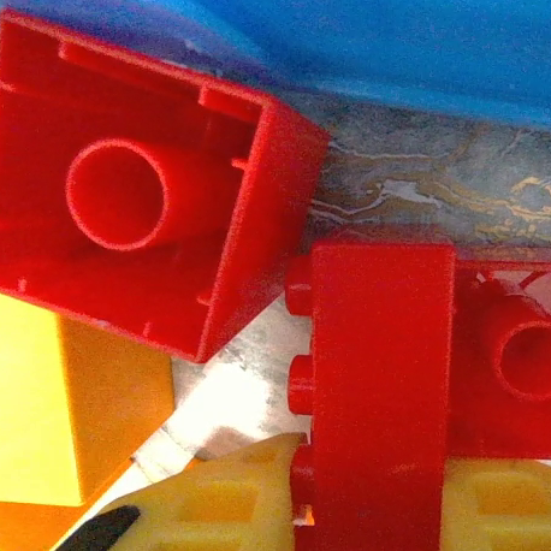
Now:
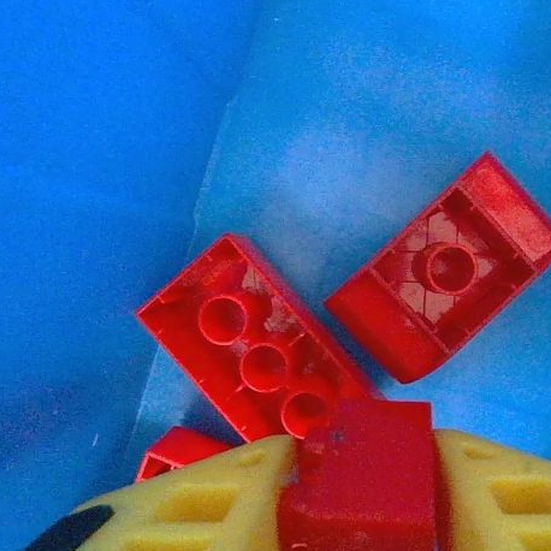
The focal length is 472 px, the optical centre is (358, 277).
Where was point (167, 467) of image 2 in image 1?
on the gripper
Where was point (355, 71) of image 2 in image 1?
out of view
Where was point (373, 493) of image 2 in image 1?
moved
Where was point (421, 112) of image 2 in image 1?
out of view
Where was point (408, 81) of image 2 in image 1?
out of view
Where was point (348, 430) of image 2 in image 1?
moved
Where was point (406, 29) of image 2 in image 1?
out of view
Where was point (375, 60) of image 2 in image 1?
out of view
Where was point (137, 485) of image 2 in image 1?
on the gripper
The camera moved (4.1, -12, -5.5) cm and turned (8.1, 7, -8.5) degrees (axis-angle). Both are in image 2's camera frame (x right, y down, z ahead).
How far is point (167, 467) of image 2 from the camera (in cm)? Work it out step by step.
In image 1: it moves with the camera, so can't triangulate
Estimated depth ≈ 12.2 cm
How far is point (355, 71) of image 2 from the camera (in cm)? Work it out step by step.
In image 1: out of view, so can't triangulate
Estimated depth ≈ 13.4 cm
